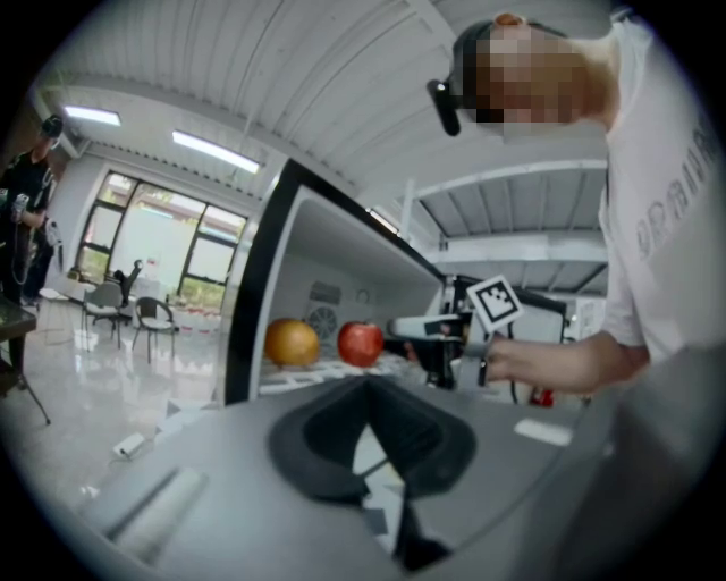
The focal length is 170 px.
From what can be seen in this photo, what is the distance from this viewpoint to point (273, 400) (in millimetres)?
64

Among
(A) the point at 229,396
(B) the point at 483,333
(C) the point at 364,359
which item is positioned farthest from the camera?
(C) the point at 364,359

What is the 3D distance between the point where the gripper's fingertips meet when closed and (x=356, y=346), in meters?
0.147

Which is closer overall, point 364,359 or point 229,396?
point 229,396

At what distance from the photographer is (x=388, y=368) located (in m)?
0.282

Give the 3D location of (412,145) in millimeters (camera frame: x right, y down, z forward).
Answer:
(505, -1537, 1463)

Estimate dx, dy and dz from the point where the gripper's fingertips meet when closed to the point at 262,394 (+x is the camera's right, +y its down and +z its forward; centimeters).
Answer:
(-10.4, 4.5, 2.3)

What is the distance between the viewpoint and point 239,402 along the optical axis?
11.7 centimetres

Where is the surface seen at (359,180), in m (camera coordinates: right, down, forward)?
(-0.081, -1.561, 2.193)

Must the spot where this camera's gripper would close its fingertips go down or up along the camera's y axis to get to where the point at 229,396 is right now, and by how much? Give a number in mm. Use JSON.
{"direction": "down", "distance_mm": 39}

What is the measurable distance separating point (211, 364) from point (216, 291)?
4.870 ft

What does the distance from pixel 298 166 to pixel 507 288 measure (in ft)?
0.980

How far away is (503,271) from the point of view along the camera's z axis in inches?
26.49

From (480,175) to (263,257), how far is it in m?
0.994

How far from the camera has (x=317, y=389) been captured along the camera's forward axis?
82 mm

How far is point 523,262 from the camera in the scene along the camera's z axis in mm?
520

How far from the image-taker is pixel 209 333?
2197 mm

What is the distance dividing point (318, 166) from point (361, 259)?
2.295m

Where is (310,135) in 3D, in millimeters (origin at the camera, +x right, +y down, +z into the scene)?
(-616, -1754, 1495)

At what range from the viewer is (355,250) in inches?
10.94

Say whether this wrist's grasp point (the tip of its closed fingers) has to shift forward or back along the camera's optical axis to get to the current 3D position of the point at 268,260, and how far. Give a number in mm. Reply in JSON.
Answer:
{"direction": "forward", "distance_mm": 24}

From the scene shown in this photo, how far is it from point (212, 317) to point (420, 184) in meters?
3.805

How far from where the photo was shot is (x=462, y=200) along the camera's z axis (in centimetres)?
86.3

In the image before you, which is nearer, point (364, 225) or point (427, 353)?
point (364, 225)

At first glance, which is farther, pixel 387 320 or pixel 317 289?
pixel 387 320

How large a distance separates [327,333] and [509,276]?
900 millimetres

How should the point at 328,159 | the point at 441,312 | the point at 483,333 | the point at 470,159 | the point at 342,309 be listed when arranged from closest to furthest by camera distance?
1. the point at 483,333
2. the point at 441,312
3. the point at 342,309
4. the point at 470,159
5. the point at 328,159
